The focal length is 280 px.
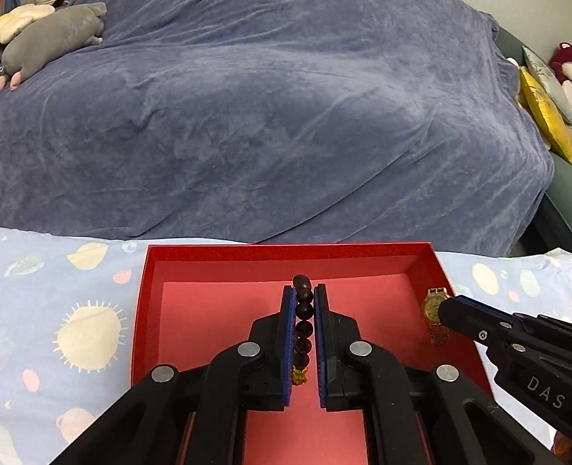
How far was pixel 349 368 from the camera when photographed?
7.4 centimetres

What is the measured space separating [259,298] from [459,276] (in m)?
0.23

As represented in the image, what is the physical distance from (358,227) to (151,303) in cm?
62.9

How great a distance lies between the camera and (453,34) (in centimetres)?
83.6

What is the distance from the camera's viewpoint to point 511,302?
0.871 feet

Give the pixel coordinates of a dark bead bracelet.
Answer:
[304, 320]

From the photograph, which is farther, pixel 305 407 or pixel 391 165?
pixel 391 165

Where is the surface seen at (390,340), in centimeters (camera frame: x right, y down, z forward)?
(8.9, 9.5, 21.8)

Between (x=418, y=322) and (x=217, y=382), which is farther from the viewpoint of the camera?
(x=418, y=322)

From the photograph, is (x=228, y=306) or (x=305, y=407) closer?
(x=305, y=407)

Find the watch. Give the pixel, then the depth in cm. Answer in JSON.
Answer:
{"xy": [434, 311], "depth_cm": 16.1}

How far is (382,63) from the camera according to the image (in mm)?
777

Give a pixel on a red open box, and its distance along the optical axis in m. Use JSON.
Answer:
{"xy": [436, 270], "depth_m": 0.222}

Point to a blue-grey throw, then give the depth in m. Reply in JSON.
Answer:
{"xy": [260, 103], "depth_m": 0.563}

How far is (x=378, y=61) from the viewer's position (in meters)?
0.78

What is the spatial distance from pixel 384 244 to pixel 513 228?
37.46 inches

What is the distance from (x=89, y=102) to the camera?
19.41 inches

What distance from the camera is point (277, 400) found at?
0.07 meters

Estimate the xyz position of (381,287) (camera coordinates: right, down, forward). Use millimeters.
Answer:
(90, 53, 253)

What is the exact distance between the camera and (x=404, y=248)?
0.767ft

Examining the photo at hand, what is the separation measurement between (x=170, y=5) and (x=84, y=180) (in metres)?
0.68
